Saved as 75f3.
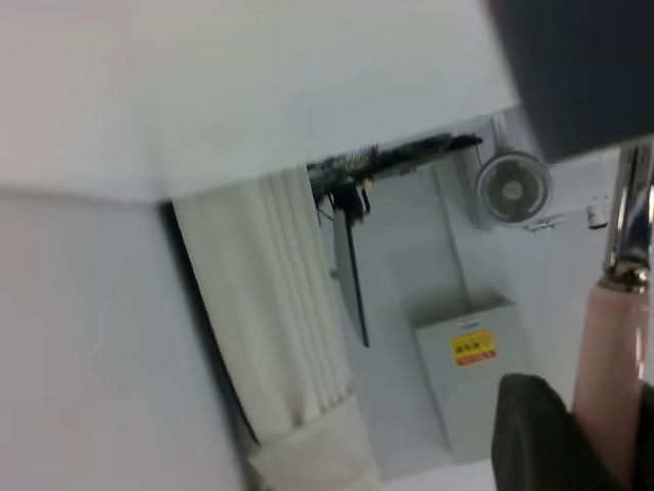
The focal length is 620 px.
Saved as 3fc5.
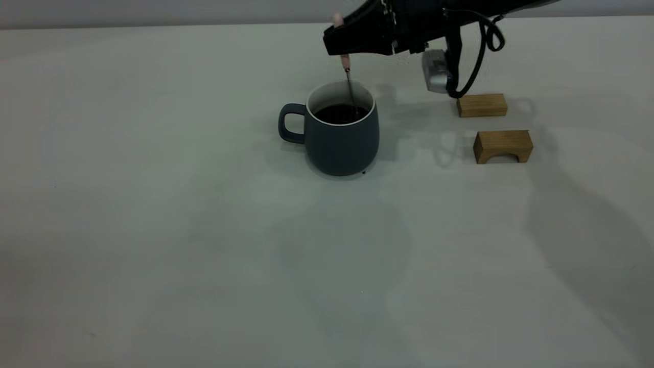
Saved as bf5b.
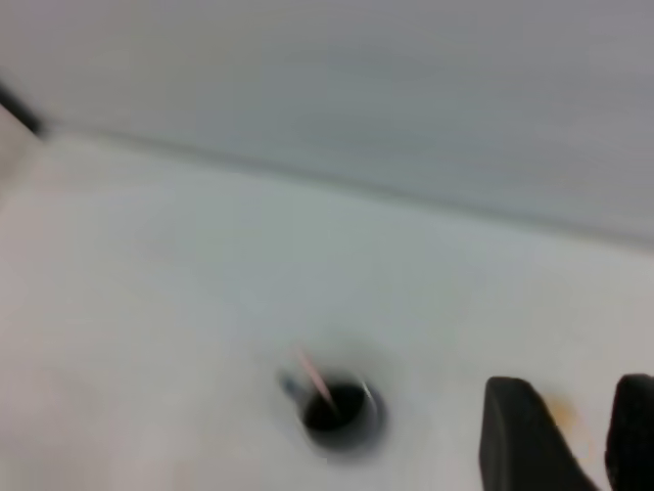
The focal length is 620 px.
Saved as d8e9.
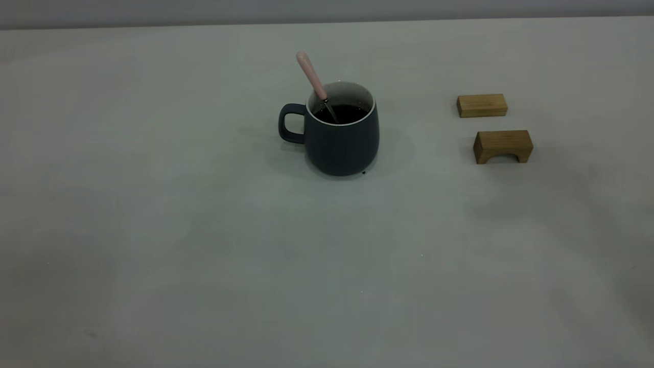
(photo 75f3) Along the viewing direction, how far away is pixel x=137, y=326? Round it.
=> 0.61 m
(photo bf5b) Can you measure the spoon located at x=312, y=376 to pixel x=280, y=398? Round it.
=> 0.07 m
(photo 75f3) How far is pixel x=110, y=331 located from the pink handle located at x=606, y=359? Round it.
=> 0.50 m
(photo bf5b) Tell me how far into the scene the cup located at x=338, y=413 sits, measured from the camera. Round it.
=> 0.65 m
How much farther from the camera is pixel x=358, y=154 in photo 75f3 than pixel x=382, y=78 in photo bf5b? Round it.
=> 0.84 m
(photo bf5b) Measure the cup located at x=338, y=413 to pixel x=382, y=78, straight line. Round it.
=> 0.35 m
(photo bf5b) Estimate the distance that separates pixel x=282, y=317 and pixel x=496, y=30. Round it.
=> 0.41 m
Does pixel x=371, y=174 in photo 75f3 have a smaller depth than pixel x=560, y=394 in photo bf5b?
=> No
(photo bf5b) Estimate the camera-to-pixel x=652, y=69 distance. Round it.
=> 0.50 m
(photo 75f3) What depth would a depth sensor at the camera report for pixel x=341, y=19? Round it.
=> 0.27 m
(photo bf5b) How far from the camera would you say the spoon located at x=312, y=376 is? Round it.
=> 0.68 m
